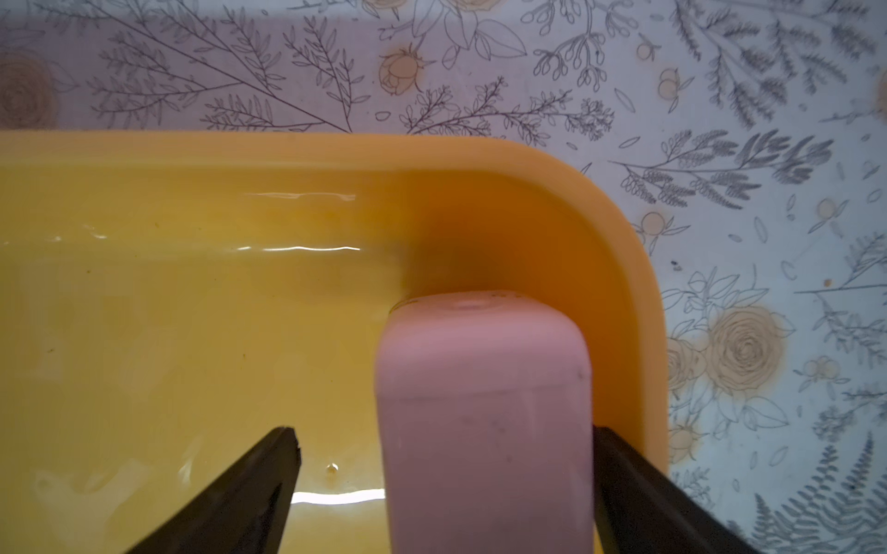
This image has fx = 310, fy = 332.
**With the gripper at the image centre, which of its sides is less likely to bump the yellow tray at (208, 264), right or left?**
right

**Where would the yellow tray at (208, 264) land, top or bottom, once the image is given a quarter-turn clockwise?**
top

